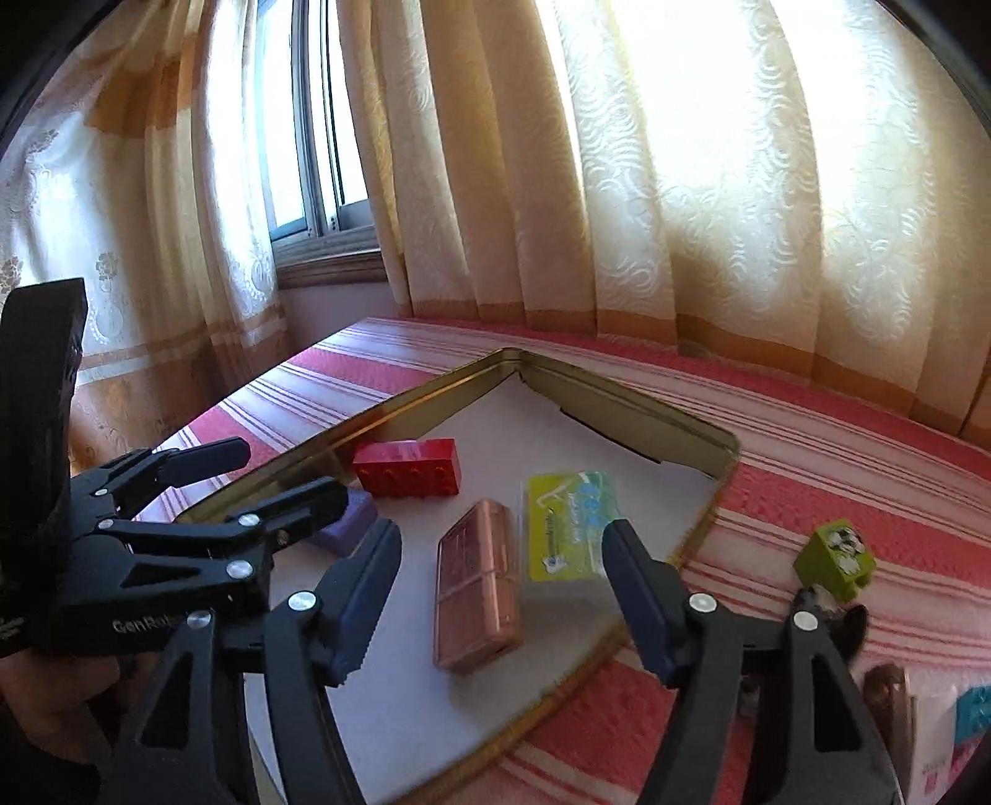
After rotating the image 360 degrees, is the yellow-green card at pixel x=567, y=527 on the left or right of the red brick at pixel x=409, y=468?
Right
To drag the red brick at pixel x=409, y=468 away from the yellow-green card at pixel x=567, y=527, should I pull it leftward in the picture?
Yes
